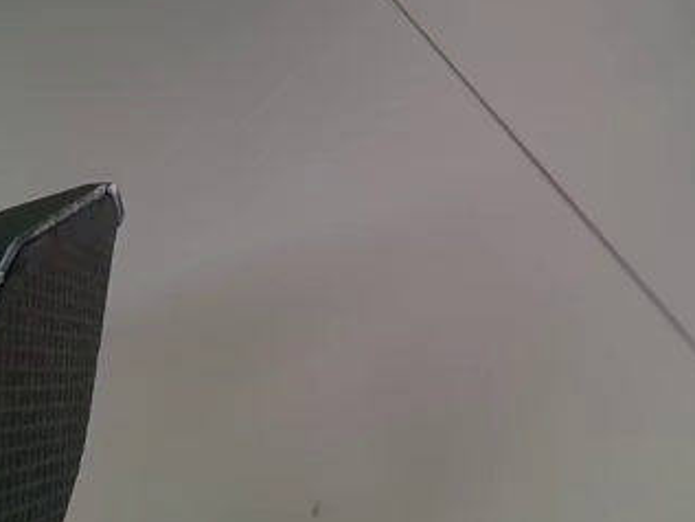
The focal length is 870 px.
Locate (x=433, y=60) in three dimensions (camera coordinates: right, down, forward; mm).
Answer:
(30, -70, 297)

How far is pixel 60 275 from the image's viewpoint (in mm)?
81

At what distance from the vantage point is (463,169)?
0.271 m

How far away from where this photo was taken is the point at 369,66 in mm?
283

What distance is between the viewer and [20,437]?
0.236 ft

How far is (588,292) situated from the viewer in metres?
0.255

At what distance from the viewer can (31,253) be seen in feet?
0.246

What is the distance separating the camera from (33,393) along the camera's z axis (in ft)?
0.244

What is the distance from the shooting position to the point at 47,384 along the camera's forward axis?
7.8 centimetres

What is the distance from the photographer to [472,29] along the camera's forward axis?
1.031 feet
